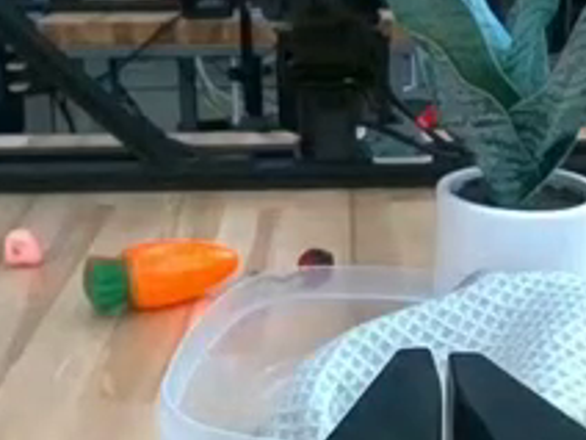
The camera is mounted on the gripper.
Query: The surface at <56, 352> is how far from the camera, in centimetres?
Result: 50.4cm
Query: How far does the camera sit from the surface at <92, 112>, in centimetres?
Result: 74.5cm
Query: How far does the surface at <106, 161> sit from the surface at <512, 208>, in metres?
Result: 0.401m
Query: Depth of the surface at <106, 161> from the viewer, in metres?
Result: 0.793m
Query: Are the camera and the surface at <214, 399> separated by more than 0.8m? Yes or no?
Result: No
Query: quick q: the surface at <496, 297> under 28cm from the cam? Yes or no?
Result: No
